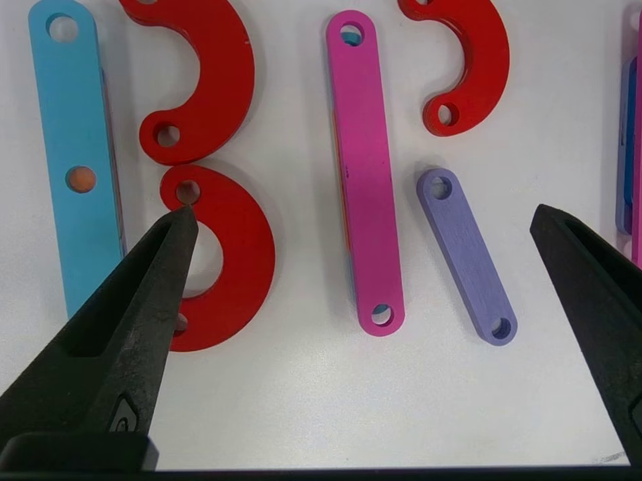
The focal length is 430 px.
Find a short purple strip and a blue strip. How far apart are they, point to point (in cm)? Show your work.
Short purple strip: at (465, 254), depth ≈ 19.1 cm
Blue strip: at (73, 167), depth ≈ 14.9 cm
Gap across the image ≈ 15.2 cm
Depth gap = 19.1 - 14.9 = 4.2 cm
Straight-line distance = sqrt(gap across the image^2 + depth gap^2) = sqrt(15.2^2 + 4.2^2) = 15.8 cm
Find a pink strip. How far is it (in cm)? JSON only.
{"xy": [366, 167], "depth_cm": 17.7}
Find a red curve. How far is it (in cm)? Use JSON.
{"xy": [479, 60], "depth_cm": 18.6}
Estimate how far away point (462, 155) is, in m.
0.195
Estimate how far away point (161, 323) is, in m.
0.093
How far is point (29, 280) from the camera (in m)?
0.159
